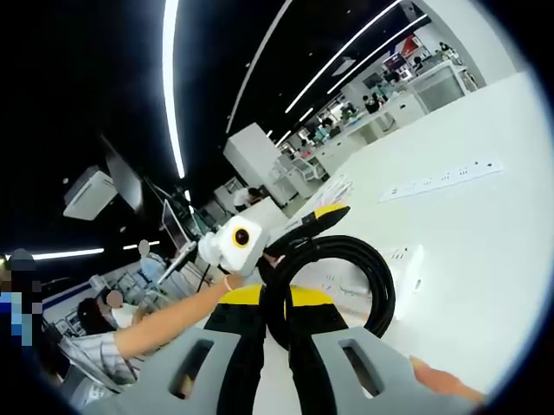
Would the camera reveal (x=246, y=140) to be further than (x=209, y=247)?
Yes

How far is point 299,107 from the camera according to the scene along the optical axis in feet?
16.64

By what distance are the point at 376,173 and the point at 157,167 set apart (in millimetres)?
4157

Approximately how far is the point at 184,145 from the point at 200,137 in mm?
418

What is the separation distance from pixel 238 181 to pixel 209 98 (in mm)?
3111

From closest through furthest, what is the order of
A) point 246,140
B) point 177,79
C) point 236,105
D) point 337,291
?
point 337,291 < point 177,79 < point 236,105 < point 246,140

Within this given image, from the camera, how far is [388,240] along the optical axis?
0.977 feet

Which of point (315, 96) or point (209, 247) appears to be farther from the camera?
point (315, 96)

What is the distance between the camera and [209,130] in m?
3.78

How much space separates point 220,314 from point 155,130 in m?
3.33

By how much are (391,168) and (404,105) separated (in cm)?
173.2

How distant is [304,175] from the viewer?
3.58m

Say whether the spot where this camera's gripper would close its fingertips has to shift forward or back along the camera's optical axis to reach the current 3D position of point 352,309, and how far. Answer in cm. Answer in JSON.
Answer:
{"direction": "forward", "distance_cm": 9.9}

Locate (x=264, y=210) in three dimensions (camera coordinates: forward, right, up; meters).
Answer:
(2.263, -0.131, -0.037)

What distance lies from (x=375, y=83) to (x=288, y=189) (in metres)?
3.89

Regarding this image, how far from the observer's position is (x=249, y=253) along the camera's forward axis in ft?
0.72

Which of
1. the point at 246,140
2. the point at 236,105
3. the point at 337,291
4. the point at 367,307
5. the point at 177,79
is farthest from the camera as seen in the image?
the point at 246,140

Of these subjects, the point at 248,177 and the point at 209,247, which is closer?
the point at 209,247

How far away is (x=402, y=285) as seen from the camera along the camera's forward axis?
0.601ft

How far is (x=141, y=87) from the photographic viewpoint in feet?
4.72

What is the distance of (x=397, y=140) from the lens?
2.330 ft

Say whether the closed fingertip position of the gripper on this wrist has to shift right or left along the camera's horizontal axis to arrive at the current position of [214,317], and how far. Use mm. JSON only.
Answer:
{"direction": "left", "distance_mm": 40}

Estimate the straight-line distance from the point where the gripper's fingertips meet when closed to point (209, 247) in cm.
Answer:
13.7

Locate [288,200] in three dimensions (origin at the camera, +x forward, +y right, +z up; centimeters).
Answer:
(475.9, 35.4, 19.2)

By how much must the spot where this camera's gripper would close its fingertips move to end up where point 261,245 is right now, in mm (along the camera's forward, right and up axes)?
(111, -29, 4)

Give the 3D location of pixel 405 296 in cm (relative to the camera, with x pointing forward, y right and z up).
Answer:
(17.6, 17.4, -11.8)

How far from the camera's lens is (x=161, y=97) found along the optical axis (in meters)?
1.86
